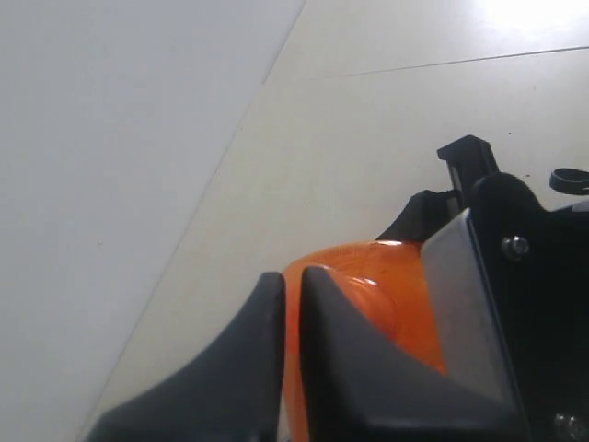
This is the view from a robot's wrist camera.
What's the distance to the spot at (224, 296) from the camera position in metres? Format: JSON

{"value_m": 0.468}

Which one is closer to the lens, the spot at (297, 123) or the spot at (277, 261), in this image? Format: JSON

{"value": "spot at (277, 261)"}

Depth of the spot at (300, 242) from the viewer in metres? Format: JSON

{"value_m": 0.478}

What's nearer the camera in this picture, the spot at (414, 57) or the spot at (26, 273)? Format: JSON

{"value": "spot at (26, 273)"}

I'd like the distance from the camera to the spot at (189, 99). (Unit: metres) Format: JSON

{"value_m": 0.578}

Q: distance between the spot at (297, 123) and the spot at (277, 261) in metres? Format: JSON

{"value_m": 0.212}

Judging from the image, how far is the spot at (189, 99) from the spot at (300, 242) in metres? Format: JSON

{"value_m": 0.244}

